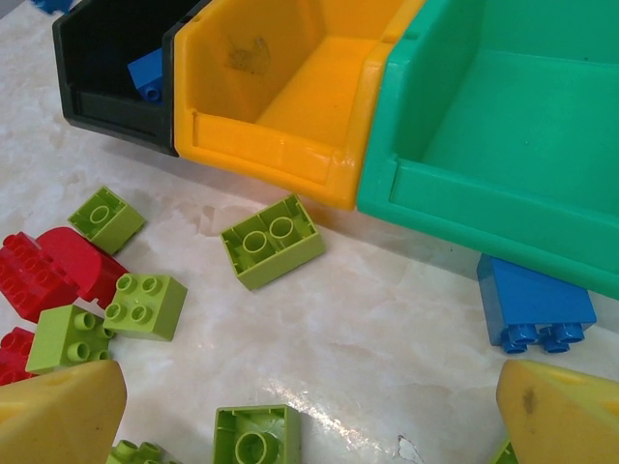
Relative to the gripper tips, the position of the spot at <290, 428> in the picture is lower.
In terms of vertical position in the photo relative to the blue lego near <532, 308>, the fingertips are further down.
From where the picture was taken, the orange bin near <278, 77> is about 27.4 cm away.
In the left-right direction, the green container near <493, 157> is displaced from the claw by 10.4 cm right.
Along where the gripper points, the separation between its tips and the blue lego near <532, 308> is 4.9 cm.
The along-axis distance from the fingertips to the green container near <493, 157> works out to 14.2 cm.
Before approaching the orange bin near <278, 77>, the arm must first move 2.2 cm left and 5.6 cm up.
